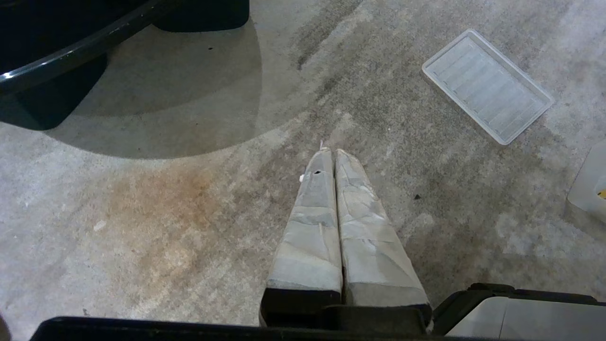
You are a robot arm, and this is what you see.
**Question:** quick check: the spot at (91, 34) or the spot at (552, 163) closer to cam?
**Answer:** spot at (91, 34)

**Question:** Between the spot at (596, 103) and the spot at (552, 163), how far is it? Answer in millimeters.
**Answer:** 202

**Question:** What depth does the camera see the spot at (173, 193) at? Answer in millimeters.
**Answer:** 665

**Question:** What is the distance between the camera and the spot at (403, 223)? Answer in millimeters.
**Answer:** 647

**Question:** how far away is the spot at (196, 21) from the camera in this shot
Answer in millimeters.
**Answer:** 742

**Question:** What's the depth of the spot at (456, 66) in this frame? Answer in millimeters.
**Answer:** 744

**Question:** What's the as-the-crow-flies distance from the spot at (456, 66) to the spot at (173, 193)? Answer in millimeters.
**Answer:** 730

